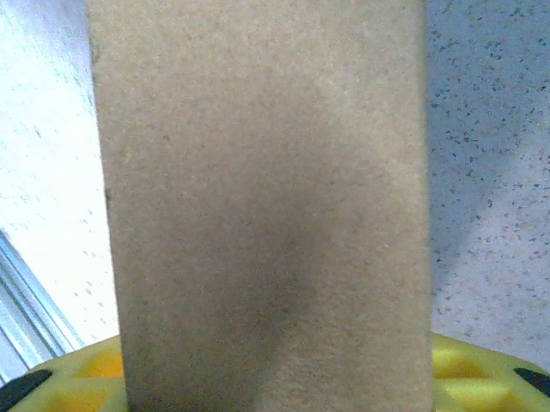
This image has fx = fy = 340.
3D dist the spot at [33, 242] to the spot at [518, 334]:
14.5 inches.
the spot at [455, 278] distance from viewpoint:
8.2 inches.
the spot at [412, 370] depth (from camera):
2.0 inches.
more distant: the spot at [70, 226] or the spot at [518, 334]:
The spot at [70, 226].
